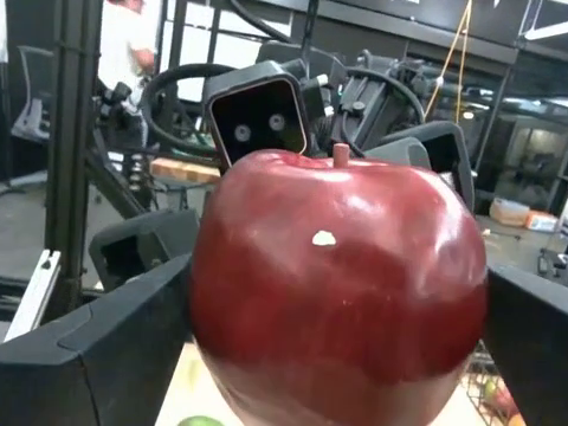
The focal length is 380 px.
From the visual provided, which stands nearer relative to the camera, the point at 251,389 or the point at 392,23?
the point at 251,389

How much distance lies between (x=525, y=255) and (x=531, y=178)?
4.407 ft

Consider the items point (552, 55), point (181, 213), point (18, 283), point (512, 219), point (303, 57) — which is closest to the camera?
point (181, 213)

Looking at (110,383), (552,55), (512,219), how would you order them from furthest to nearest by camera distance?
1. (512,219)
2. (552,55)
3. (110,383)

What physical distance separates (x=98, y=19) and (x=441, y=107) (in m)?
4.762

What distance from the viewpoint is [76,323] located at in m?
0.069

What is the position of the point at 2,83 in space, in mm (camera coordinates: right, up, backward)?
(-2042, 943, -2878)

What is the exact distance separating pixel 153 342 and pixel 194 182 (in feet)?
4.910

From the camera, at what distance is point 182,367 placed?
18.94 inches

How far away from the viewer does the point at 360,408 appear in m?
0.079

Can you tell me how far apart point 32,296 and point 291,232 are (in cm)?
47.8

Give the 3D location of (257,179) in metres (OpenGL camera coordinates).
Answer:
(-0.006, 0.008, -0.087)

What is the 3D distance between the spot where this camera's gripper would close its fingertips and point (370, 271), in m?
0.034

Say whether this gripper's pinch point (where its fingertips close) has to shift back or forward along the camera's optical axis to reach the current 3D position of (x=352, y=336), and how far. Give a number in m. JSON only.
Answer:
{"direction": "back", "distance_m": 0.033}

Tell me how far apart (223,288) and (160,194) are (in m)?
1.564

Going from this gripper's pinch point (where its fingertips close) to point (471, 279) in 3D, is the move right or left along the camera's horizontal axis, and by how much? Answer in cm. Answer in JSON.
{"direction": "right", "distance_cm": 2.4}

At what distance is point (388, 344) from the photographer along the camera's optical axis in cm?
7.5

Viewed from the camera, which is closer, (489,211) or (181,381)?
(181,381)

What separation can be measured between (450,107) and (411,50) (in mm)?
883

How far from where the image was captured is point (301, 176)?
0.085m

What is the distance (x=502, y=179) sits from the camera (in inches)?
188.63

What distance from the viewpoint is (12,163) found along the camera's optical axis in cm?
316.4

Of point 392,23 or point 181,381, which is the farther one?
point 392,23

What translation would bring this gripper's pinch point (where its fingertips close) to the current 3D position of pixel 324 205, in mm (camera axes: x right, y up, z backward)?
(-7, 19, 28)

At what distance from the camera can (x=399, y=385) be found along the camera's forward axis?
77 millimetres

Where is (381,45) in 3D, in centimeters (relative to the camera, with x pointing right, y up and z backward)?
(105.7, 180.9, -409.2)

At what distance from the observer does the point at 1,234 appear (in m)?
2.436
